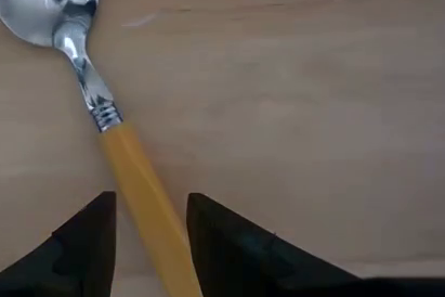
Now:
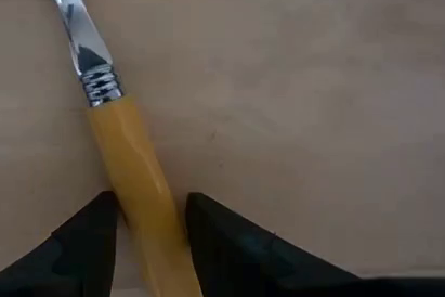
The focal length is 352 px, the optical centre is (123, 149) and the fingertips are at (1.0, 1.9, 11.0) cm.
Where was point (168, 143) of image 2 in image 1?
[164, 161]
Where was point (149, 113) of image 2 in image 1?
[149, 139]
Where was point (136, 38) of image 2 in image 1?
[134, 86]
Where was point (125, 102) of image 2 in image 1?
[125, 127]
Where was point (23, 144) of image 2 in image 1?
[53, 164]
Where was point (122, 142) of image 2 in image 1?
[126, 160]
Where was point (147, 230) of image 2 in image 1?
[150, 230]
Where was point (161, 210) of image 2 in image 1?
[162, 213]
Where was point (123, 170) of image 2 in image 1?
[128, 181]
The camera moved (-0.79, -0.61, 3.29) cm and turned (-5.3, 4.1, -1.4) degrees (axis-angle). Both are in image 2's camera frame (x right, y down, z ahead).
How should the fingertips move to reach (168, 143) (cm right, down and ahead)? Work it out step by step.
Same point in image 1: (164, 161)
Lens distortion: small
Corrected for the turn = (164, 161) rotated by (5.3, -4.1, 1.4) degrees = (139, 129)
Disparity in x = 139 - 168 = -29 px
Pixels from centre = 139 - 123 = 16 px
Depth = (focal length × move right - pixels from centre × move ahead) / disparity = (352 × (-0.79) - 16 × 3.29) / (-29) = (-278.08 - 52.64) / (-29) = -330.72 / (-29) = 11.4 cm
Right of the camera = (x - centre x) × depth / focal length = (168 - 123) × 11.4 / 352 = 1.5 cm
Down from the camera = (y - centre y) × depth / focal length = (143 - 149) × 11.4 / 352 = -0.2 cm
Offset = (right, down, depth) - fingertips = (1.5, -0.2, 11.4) - (1.0, 1.9, 11.0) = (0.5, -2.1, 0.4) cm
If I closed now, would that point be between the fingertips? no
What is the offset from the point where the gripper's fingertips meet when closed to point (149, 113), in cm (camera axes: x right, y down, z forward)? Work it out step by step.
Same point in image 1: (149, 139)
Lens distortion: small
Corrected for the turn = (149, 139) rotated by (5.3, -4.1, 1.4) degrees = (124, 107)
Disparity in x = 124 - 149 = -25 px
Pixels from centre = 124 - 123 = 1 px
Depth = (focal length × move right - pixels from centre × move ahead) / disparity = (352 × (-0.79) - 1 × 3.29) / (-25) = (-278.08 - 3.29) / (-25) = -281.37 / (-25) = 11.3 cm
Right of the camera = (x - centre x) × depth / focal length = (149 - 123) × 11.3 / 352 = 0.8 cm
Down from the camera = (y - centre y) × depth / focal length = (113 - 149) × 11.3 / 352 = -1.2 cm
Offset = (right, down, depth) - fingertips = (0.8, -1.2, 11.3) - (1.0, 1.9, 11.0) = (-0.2, -3.1, 0.3) cm
If I closed now, would that point be between the fingertips? no
